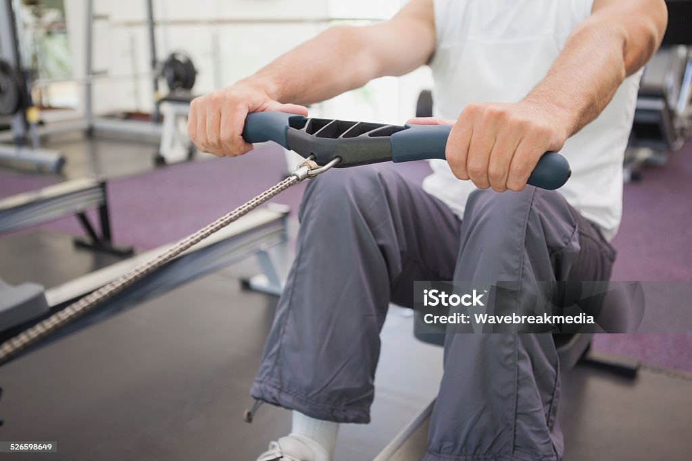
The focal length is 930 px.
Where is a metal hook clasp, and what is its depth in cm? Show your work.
Position in the image: (313, 168)
Edge pixels: (290, 174), (340, 160)
Apparent span = √((340 − 290)² + (174 − 160)²) = 52 px
True span ≈ 5.2 cm
Distance = focal length × true span / apparent span = 930 × 5.2 / 52 = 93.0 cm
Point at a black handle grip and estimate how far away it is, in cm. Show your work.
Position in the image: (438, 143)
Edge pixels: (391, 138), (570, 175)
Apparent span = √((570 − 391)² + (175 − 138)²) = 183 px
True span ≈ 18.5 cm
Distance = focal length × true span / apparent span = 930 × 18.5 / 183 = 94.0 cm
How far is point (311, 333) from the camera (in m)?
1.106
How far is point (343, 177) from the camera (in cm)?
115.6
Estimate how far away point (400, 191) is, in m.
1.218
